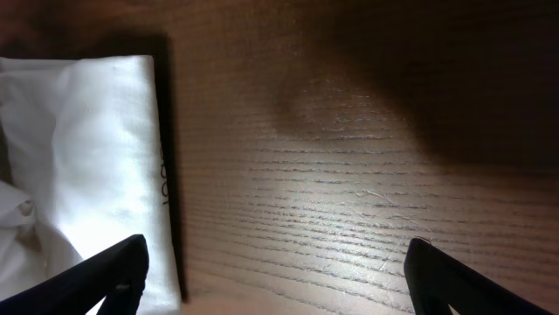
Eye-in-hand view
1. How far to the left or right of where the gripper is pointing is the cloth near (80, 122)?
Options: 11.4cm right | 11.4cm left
11.4cm left
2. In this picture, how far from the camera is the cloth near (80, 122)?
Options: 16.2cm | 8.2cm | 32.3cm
16.2cm
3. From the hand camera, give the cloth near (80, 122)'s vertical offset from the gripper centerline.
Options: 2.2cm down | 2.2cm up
2.2cm up
